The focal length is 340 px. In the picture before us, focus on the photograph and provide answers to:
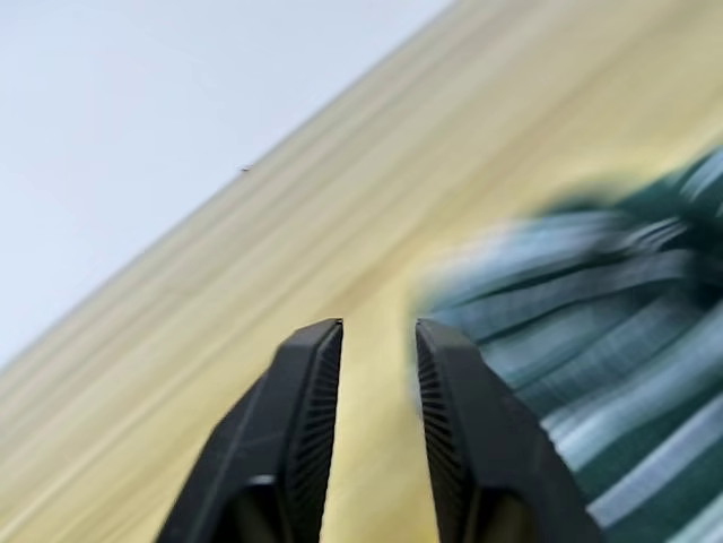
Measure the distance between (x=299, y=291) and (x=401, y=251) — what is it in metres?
0.102

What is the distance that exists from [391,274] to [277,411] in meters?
0.216

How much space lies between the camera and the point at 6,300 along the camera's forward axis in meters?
0.529

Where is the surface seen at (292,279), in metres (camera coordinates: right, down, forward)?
(-0.073, -0.014, 0.335)

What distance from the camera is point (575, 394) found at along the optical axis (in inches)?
6.12

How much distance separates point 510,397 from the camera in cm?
6.3

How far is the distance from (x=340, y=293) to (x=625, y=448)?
0.671 feet

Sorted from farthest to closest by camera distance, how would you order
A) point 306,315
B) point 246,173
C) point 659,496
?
1. point 246,173
2. point 306,315
3. point 659,496

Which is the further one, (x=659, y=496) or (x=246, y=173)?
(x=246, y=173)

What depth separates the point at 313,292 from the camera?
12.02 inches

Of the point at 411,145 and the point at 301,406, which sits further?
the point at 411,145

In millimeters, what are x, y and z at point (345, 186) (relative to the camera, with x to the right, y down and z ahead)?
(-26, -133, 419)

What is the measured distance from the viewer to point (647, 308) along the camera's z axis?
0.536 ft

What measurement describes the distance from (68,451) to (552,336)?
421mm

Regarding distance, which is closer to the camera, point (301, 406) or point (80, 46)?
point (301, 406)

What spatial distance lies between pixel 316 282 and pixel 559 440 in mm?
221

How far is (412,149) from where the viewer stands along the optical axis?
0.396 m

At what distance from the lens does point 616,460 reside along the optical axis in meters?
0.135

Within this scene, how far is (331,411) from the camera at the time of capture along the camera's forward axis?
7.8 centimetres

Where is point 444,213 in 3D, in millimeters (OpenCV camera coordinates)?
(66, -69, 290)

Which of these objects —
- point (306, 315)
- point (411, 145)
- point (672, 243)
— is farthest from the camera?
point (411, 145)

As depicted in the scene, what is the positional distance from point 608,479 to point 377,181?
0.332 meters

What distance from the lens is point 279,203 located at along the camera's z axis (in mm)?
481
